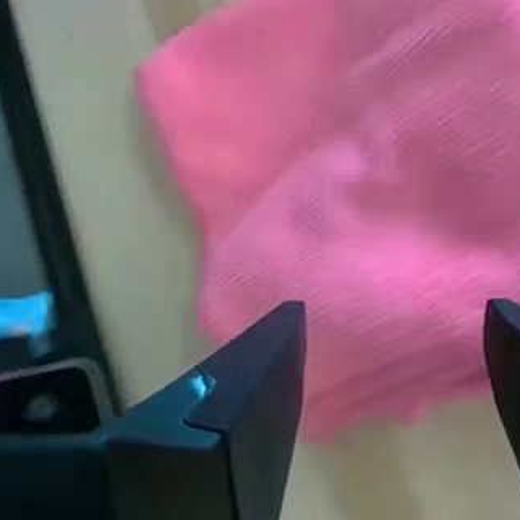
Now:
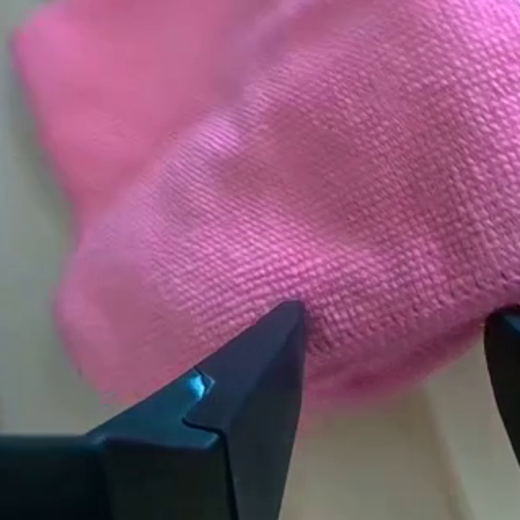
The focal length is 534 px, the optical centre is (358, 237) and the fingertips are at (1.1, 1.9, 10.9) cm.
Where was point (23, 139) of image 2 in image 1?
[146, 166]
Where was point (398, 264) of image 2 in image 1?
out of view
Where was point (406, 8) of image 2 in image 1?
out of view
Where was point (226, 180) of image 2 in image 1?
[354, 199]
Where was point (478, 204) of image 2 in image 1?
out of view
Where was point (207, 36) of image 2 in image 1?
[317, 69]
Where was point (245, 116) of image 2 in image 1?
[369, 141]
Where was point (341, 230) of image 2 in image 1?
[468, 242]
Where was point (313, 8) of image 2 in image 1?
[427, 46]
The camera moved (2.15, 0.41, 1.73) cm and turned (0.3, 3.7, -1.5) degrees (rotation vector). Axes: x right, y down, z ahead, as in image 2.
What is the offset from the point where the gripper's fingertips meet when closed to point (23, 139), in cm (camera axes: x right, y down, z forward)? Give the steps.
Same point in image 1: (146, 166)
Lens distortion: small
Without the rotation = (146, 166) rotated by (-0.3, -3.7, 1.5) degrees = (107, 161)
Disparity in x = 107 - 23 = 84 px
Pixels from centre = 107 - 358 = -251 px
Depth = (focal length · move right - pixels from centre · move ahead) / disparity = (534 · 2.15 - (-251) · 1.73) / 84 = (1148.1 - (-434.23)) / 84 = 1582.33 / 84 = 18.8 cm
Right of the camera = (x - centre x) · depth / focal length = (23 - 358) · 18.8 / 534 = -11.8 cm
Down from the camera = (y - centre y) · depth / focal length = (139 - 237) · 18.8 / 534 = -3.5 cm
From the fingertips = (right, down, depth) - fingertips = (-11.8, -3.5, 18.8) - (1.1, 1.9, 10.9) = (-12.9, -5.4, 7.9) cm
Between the fingers? no
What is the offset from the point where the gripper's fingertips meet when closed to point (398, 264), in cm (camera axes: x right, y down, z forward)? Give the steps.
Same point in image 1: out of view, so can't triangulate
Estimated depth ≈ 10.6 cm
Right of the camera = (x - centre x) · depth / focal length = (398 - 358) · 10.6 / 534 = 0.8 cm
Down from the camera = (y - centre y) · depth / focal length = (264 - 237) · 10.6 / 534 = 0.5 cm
From the fingertips = (right, down, depth) - fingertips = (0.8, 0.5, 10.6) - (1.1, 1.9, 10.9) = (-0.3, -1.4, -0.3) cm
Between the fingers? maybe
